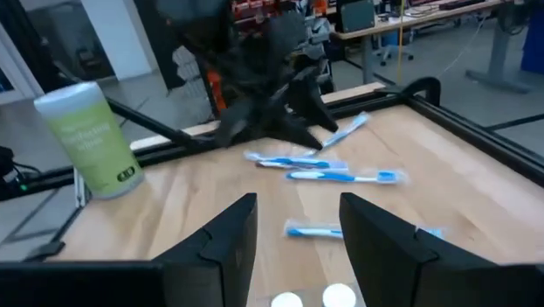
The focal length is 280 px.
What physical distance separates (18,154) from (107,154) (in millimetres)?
3982

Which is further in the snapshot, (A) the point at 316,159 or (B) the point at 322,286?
(A) the point at 316,159

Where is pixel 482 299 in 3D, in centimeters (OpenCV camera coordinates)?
(3.2, 2.3, 4.3)

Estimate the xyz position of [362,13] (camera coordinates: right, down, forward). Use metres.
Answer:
(0.654, -1.006, 2.015)

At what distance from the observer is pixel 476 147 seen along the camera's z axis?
452 mm

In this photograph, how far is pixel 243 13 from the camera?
1996 mm

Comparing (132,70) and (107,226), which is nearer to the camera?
(107,226)

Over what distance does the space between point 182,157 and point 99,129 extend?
0.183m

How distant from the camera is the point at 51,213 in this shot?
7.166ft

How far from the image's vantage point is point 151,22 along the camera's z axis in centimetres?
389.1

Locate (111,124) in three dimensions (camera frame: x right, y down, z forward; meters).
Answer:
(-0.306, -0.055, 0.532)

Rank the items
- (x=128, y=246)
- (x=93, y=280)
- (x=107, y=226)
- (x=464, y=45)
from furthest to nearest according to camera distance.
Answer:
(x=464, y=45) → (x=107, y=226) → (x=128, y=246) → (x=93, y=280)

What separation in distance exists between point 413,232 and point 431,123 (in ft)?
1.824

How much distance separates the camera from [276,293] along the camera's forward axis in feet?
1.013

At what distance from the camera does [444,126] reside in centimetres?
51.9

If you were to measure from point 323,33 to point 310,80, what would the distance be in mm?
1865

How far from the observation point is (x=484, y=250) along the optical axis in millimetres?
300

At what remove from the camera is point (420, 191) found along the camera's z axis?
0.395m

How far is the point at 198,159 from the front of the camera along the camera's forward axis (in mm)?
625

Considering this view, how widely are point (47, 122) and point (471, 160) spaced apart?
2.298 feet

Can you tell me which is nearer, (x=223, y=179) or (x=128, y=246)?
(x=128, y=246)

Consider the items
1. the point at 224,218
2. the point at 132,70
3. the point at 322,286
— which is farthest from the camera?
the point at 132,70

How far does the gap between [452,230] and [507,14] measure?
279.8 cm
